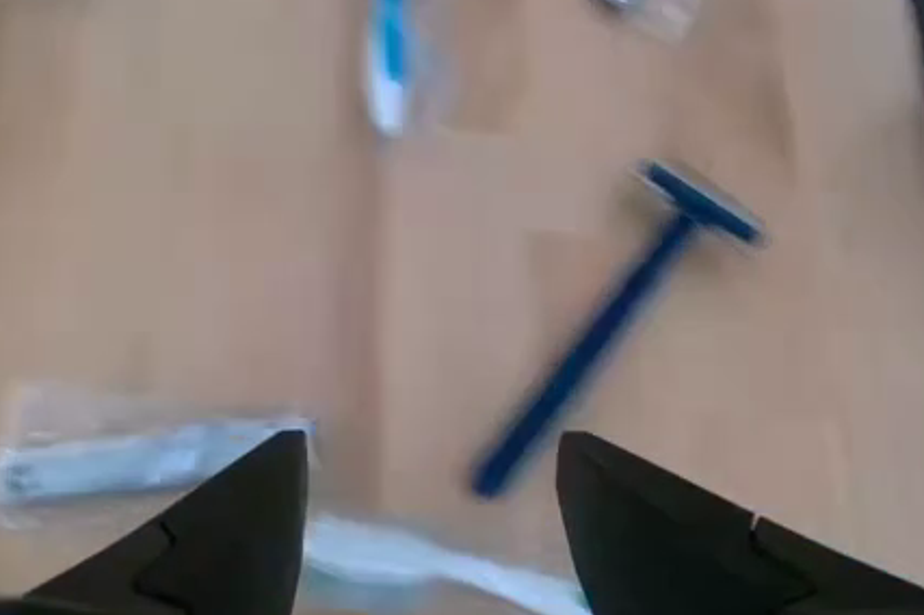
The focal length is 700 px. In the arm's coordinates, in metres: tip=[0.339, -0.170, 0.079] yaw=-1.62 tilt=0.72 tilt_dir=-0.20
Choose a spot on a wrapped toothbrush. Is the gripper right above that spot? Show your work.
Wrapped toothbrush: pixel (433, 574)
Where the gripper would land: (379, 520)
Error right in the image ≈ 0.014 m
Error up in the image ≈ -0.013 m
Image right, in the arm's axes = (cos(yaw), sin(yaw)) = (cos(-1.62), sin(-1.62)) = (-0.049, -0.999)
Image up, in the arm's axes = (-sin(yaw), cos(yaw)) = (0.999, -0.049)
Move = error right × image right + error up × image up = 0.014 × (-0.049, -0.999) + (-0.013) × (0.999, -0.049) = (-0.014, -0.013) m
Target = tip + move = (0.339, -0.170) + (-0.014, -0.013) = (0.325, -0.183) m
Length of the move = √((-0.014)² + (-0.013)²) = 0.019 m
Lined up (within 0.02 m)? 0.019 < 0.02, so yes
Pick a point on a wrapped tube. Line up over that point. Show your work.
Wrapped tube: pixel (120, 460)
Where the gripper would land: (379, 520)
Error right in the image ≈ -0.064 m
Error up in the image ≈ 0.014 m
Image right, in the arm's axes = (cos(yaw), sin(yaw)) = (cos(-1.62), sin(-1.62)) = (-0.049, -0.999)
Image up, in the arm's axes = (-sin(yaw), cos(yaw)) = (0.999, -0.049)
Move = error right × image right + error up × image up = -0.064 × (-0.049, -0.999) + 0.014 × (0.999, -0.049) = (0.017, 0.063) m
Target = tip + move = (0.339, -0.170) + (0.017, 0.063) = (0.356, -0.107) m
Length of the move = √(0.017² + 0.063²) = 0.065 m
Lined up before moving (within 0.02 m)? 0.065 ≥ 0.02, so no
